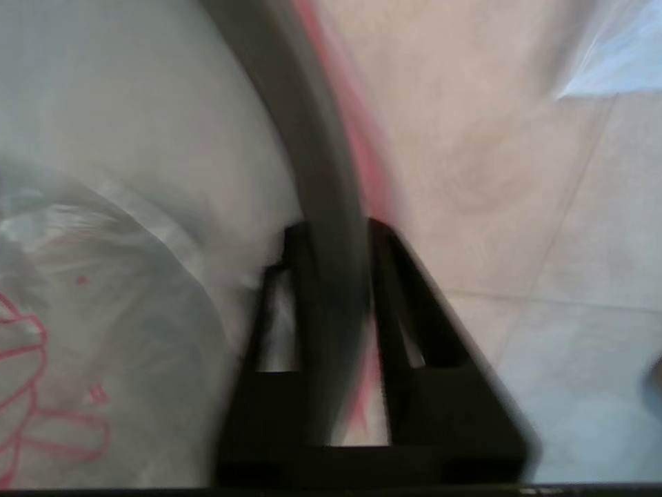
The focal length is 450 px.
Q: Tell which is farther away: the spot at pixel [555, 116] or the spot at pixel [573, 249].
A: The spot at pixel [573, 249] is the farther one.
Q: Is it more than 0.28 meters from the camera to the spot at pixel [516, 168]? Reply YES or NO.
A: YES.
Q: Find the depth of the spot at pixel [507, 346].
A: Around 0.504 meters.
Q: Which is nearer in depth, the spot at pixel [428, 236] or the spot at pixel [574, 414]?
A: The spot at pixel [428, 236] is closest.
